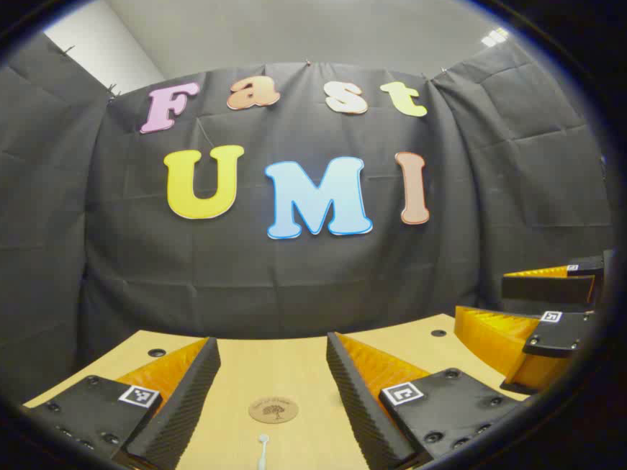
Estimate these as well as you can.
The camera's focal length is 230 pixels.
Calculate the distance from point (409, 270) to point (157, 138). Use mm. Just the number. Answer: 1249
I'm trying to figure out how much farther back point (262, 60) is than point (255, 306). Any idea in mm? Just the number. Answer: 407
What distance is point (244, 79) from the camera at in mm? Just the number. Answer: 834
What's the distance from my viewpoint to point (157, 138) in mm? Just the number. Answer: 759
Tell me the distance from the viewpoint to point (397, 185). Use mm. Just the number. Answer: 876
